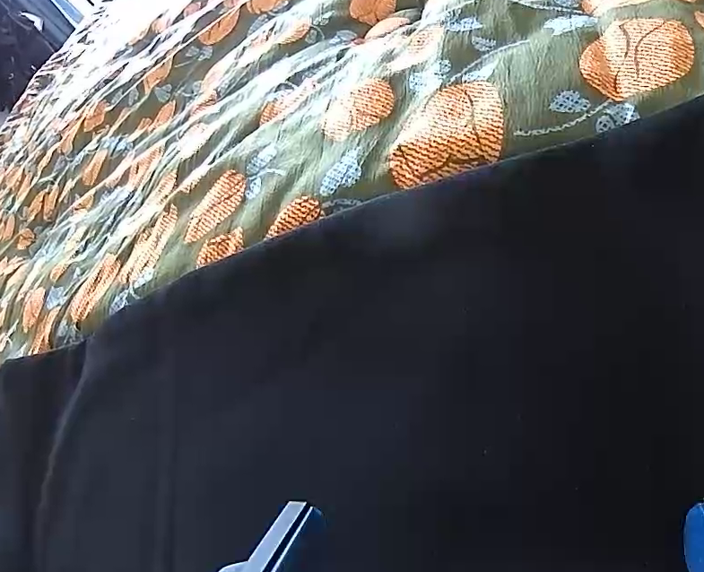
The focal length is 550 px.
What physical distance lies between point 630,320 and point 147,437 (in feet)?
0.541

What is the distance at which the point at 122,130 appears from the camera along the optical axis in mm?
496

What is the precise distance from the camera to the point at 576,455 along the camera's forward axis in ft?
0.331

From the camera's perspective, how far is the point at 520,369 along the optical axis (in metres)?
0.115

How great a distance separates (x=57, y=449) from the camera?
0.761 feet

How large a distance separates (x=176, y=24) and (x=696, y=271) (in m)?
0.753

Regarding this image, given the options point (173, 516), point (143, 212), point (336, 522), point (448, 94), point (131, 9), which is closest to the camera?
point (336, 522)

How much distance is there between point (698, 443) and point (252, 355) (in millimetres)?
125

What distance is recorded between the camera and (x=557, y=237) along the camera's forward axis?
0.396ft

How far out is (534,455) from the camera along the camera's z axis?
106 mm

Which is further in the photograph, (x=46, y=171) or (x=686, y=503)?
(x=46, y=171)

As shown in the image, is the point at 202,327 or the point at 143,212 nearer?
the point at 202,327

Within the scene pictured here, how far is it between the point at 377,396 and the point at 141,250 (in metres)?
0.217

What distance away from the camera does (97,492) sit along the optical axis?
198 millimetres

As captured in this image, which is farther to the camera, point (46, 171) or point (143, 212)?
point (46, 171)

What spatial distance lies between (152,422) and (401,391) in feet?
0.347

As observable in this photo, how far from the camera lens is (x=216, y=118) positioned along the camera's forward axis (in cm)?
36.4

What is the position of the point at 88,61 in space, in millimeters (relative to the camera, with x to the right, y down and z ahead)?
(-553, -453, 959)

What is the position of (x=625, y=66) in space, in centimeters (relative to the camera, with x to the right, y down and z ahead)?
(9.0, -8.1, 16.8)

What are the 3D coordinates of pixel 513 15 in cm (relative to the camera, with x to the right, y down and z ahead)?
(6.3, -12.1, 21.6)

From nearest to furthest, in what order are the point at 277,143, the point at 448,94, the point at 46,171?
the point at 448,94 < the point at 277,143 < the point at 46,171

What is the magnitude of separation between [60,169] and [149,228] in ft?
1.149

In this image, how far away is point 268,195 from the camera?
0.768ft
